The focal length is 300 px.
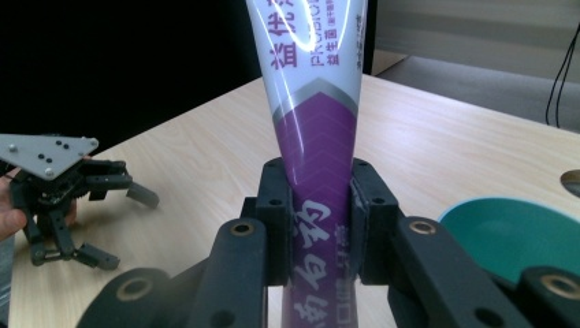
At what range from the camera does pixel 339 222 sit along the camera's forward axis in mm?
86

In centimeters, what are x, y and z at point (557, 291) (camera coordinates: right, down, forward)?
(4.8, 2.3, 5.3)

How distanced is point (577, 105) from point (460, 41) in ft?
1.65

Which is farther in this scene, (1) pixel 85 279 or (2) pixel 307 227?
(1) pixel 85 279

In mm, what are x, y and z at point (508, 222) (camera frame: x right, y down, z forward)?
(138, 37, 186)

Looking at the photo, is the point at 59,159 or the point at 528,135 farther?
the point at 528,135

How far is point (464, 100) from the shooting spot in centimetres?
144.9

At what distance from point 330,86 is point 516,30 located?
1451 millimetres

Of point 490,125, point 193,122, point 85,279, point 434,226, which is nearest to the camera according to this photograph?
point 434,226

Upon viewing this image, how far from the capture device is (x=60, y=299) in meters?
0.30

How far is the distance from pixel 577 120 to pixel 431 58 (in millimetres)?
629

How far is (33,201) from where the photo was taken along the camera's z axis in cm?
29.2

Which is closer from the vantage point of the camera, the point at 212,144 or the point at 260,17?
the point at 260,17

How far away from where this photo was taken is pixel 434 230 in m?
0.07

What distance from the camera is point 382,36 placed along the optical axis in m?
1.62

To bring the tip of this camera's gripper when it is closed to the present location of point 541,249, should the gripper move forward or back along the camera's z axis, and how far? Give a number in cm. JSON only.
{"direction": "forward", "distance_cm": 6.5}

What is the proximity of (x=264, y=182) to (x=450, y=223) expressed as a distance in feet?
0.50

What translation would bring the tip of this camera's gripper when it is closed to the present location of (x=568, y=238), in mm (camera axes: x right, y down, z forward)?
(145, 35, 51)

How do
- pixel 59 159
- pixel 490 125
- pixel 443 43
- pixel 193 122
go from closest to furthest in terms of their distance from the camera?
1. pixel 59 159
2. pixel 490 125
3. pixel 193 122
4. pixel 443 43

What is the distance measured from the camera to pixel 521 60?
3.839 ft

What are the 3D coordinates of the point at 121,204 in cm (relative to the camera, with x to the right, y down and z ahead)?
(-23.3, 5.6, 40.9)

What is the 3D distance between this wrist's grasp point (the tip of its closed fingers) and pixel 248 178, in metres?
0.29

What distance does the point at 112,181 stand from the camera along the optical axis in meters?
0.35

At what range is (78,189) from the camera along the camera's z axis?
0.33 metres

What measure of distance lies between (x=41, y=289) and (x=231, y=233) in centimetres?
37.0

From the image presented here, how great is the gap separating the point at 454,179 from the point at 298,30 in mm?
321

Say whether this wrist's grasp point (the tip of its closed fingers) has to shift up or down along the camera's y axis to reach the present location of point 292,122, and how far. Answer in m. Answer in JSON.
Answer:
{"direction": "up", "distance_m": 0.018}
